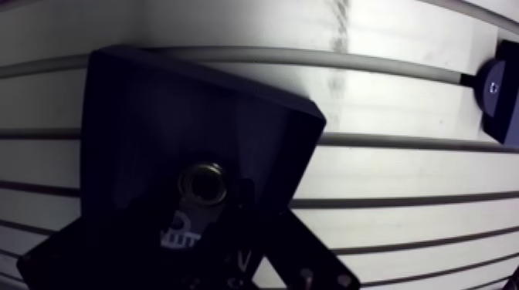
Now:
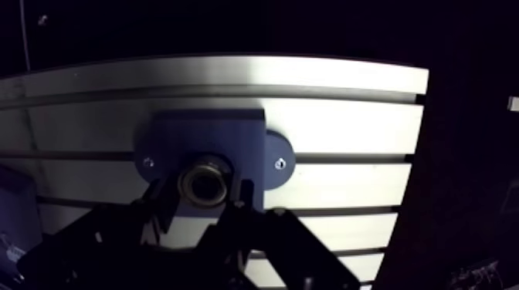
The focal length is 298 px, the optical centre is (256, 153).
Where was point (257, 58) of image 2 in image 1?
out of view
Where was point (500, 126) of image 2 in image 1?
out of view
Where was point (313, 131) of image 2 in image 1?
out of view
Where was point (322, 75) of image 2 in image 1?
out of view
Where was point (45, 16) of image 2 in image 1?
out of view
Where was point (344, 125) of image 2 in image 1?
out of view
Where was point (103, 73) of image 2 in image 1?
out of view
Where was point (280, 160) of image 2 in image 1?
out of view
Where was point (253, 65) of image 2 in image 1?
out of view
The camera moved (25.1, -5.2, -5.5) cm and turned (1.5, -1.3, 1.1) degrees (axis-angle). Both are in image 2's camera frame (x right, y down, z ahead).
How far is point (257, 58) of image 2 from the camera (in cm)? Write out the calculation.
Match in image 1: out of view, so can't triangulate
Depth ≈ 18.8 cm
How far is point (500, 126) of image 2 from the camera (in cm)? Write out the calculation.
Match in image 1: out of view, so can't triangulate
Depth ≈ 113.2 cm
